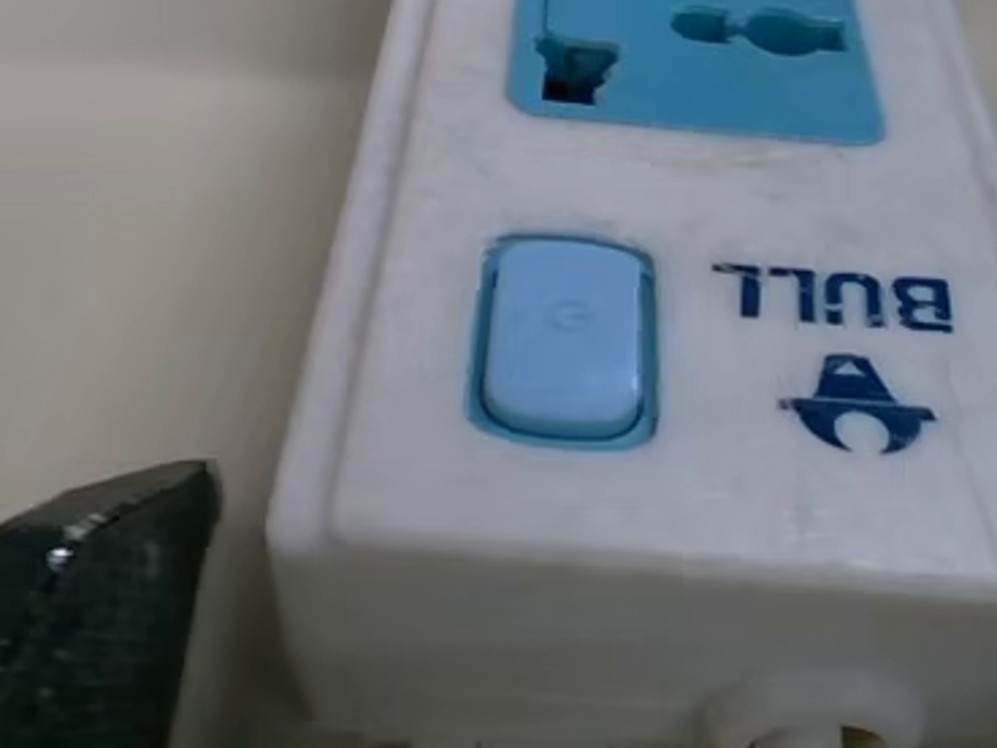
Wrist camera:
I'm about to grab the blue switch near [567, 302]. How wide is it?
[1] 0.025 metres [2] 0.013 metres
[2] 0.013 metres
